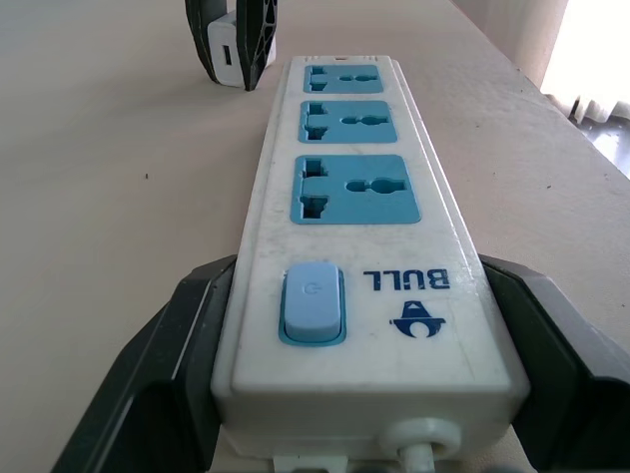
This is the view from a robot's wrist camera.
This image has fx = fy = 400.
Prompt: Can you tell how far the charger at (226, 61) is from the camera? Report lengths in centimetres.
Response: Depth: 23.9 centimetres.

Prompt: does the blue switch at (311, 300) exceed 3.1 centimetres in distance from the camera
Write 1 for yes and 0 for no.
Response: 1

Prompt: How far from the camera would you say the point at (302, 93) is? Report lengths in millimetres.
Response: Close to 161 millimetres.

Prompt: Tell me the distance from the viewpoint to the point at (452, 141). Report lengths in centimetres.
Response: Somewhere near 19.2 centimetres.

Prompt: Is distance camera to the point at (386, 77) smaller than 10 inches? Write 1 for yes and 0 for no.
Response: 1

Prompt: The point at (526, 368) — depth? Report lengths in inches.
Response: It's 2.7 inches away.

